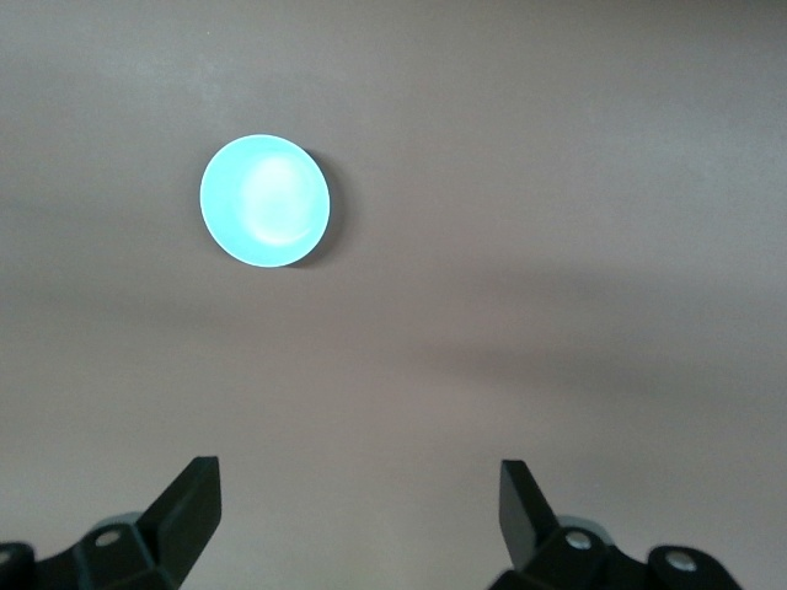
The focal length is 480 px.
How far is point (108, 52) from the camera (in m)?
0.445
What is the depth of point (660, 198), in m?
0.464
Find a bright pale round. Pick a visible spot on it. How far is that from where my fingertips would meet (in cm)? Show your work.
Where the fingertips would meet: at (365, 470), depth ≈ 16.4 cm
Bright pale round: at (263, 191), depth ≈ 46.8 cm
Forward = object depth − fingertip depth = 46.8 − 16.4 = 30.4 cm
Right of the fingertips ≈ -12.0 cm
Down from the fingertips ≈ -16.4 cm
Distance = √(forward² + right² + down²) = √(30.4² + (-12.0)² + (-16.4)²) = 36.6 cm
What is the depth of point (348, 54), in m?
0.439
